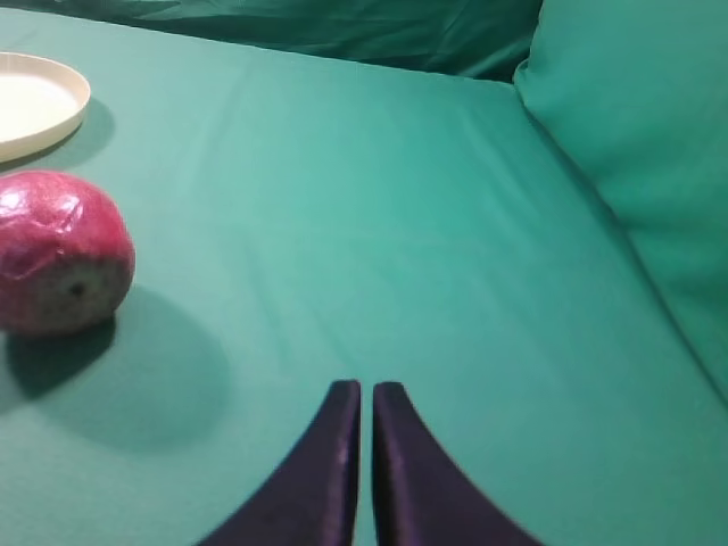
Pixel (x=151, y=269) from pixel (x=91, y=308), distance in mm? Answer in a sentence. I'd say 76 millimetres.
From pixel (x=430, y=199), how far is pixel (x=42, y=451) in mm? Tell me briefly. approx 307 millimetres
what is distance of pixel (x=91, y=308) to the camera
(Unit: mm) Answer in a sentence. The depth is 257 millimetres.
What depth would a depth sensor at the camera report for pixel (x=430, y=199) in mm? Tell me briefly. Roughly 440 millimetres.
